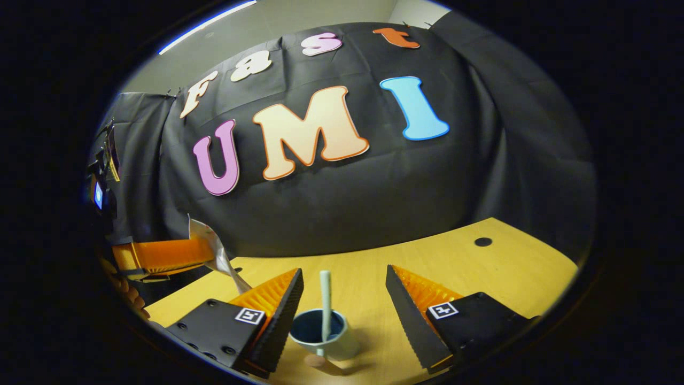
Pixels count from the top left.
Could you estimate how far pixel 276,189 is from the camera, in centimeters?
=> 54.3
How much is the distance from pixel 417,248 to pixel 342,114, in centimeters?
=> 51.2
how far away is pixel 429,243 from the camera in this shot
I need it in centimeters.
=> 44.6
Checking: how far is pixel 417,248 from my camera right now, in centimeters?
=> 44.1
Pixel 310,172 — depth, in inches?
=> 20.6
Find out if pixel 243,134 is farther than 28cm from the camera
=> Yep
